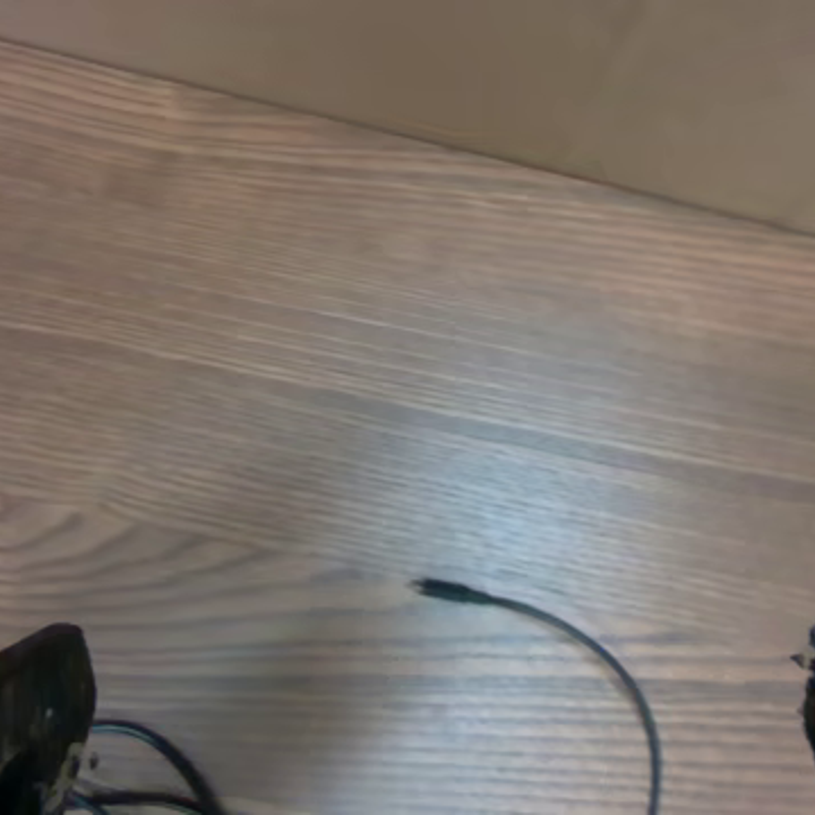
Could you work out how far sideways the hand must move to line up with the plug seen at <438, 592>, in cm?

1.1 centimetres to the left to line up with the plug seen at <438, 592>.

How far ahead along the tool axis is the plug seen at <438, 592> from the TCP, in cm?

About 23.8 centimetres, forward only.

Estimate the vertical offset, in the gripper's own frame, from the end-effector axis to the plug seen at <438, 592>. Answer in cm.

For the arm to point straight at the plug seen at <438, 592>, its up/down shift in gripper coordinates is 18.7 centimetres down.

